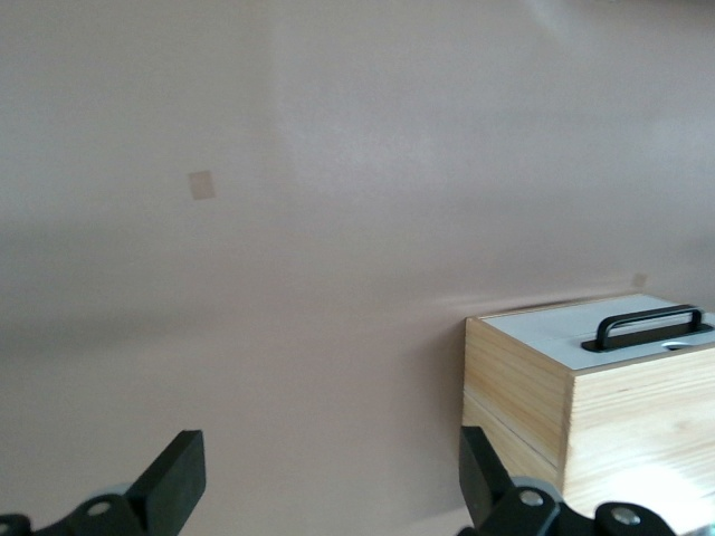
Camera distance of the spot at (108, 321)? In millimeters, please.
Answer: Its depth is about 475 mm.
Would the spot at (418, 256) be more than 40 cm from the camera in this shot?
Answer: yes
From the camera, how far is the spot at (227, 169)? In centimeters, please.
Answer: I'd estimate 48.1 cm.
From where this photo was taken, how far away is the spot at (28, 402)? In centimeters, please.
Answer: Roughly 46.6 cm.
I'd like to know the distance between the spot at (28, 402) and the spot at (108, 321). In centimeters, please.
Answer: Somewhere around 12.1 cm.
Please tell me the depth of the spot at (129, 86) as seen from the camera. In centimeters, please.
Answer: Its depth is about 43.4 cm.
